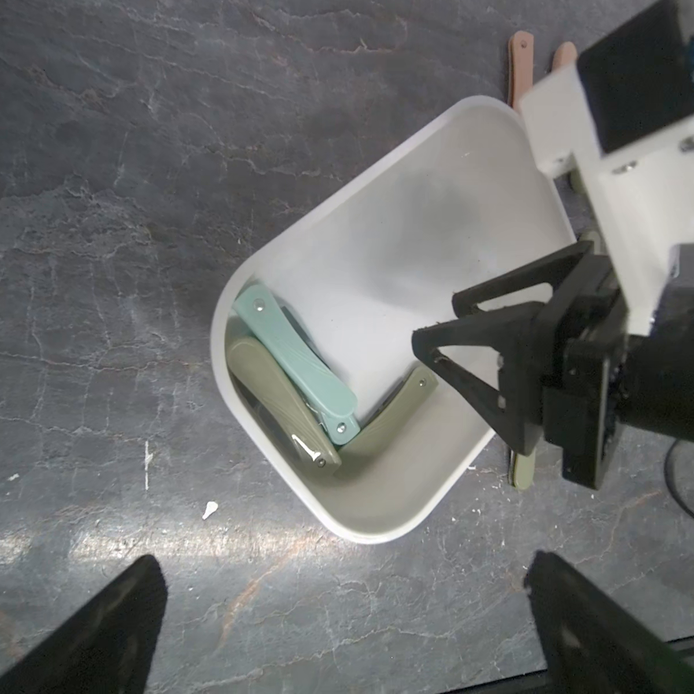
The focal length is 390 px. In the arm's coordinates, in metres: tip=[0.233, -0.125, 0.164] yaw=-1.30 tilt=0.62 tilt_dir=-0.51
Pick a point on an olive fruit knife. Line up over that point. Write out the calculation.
Olive fruit knife: at (280, 408)
Going straight down, the gripper lands at: (226, 429)
Offset right in the image ≈ 0.026 m
Offset up in the image ≈ 0.014 m
Image right, in the arm's axes = (cos(yaw), sin(yaw)) = (cos(-1.30), sin(-1.30)) = (0.267, -0.964)
Image up, in the arm's axes = (-sin(yaw), cos(yaw)) = (0.964, 0.267)
Move = offset right × image right + offset up × image up = 0.026 × (0.267, -0.964) + 0.014 × (0.964, 0.267) = (0.020, -0.021) m
Goal = tip + move = (0.233, -0.125) + (0.020, -0.021) = (0.253, -0.146) m
Length of the move = √(0.020² + (-0.021)²) = 0.029 m
Lined up before moving (within 0.02 m)? 0.029 ≥ 0.02, so no
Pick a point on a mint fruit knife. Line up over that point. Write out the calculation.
Mint fruit knife: at (296, 361)
Going straight down, the gripper lands at: (226, 429)
Offset right in the image ≈ 0.037 m
Offset up in the image ≈ 0.040 m
Image right, in the arm's axes = (cos(yaw), sin(yaw)) = (cos(-1.30), sin(-1.30)) = (0.267, -0.964)
Image up, in the arm's axes = (-sin(yaw), cos(yaw)) = (0.964, 0.267)
Move = offset right × image right + offset up × image up = 0.037 × (0.267, -0.964) + 0.040 × (0.964, 0.267) = (0.048, -0.025) m
Goal = tip + move = (0.233, -0.125) + (0.048, -0.025) = (0.281, -0.150) m
Length of the move = √(0.048² + (-0.025)²) = 0.054 m
Lined up before moving (within 0.02 m)? 0.054 ≥ 0.02, so no
